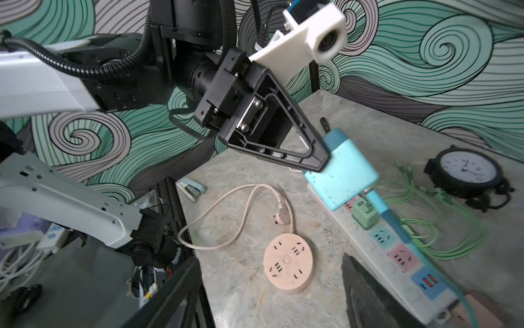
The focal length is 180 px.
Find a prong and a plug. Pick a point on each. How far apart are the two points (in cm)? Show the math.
Prong: pixel (324, 125), depth ≈ 64.7 cm
Plug: pixel (345, 173), depth ≈ 12.6 cm
Offset across the image ≈ 18.9 cm
Depth offset = 64.7 − 12.6 = 52.1 cm
Straight-line distance = √(offset across the image² + depth offset²) = √(18.9² + 52.1²) = 55.4 cm
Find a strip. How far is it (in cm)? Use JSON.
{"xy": [403, 284], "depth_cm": 30.0}
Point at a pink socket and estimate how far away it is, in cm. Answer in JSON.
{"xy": [401, 255], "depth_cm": 32.6}
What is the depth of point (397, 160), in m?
0.488
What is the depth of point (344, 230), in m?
0.381
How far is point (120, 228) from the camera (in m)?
0.332
